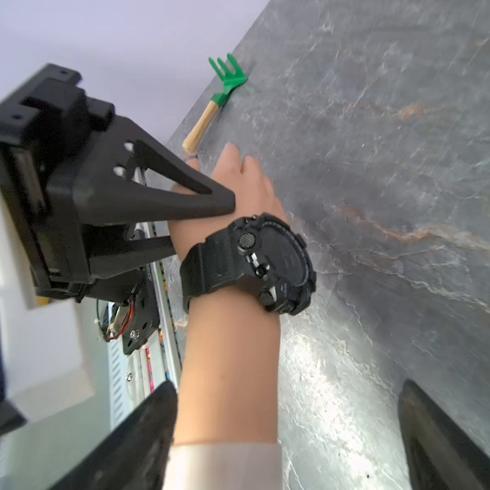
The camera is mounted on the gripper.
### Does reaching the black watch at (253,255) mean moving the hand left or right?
left

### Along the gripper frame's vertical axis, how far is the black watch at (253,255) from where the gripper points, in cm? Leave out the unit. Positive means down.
-1.7

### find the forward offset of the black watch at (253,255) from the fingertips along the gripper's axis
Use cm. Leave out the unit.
6.4

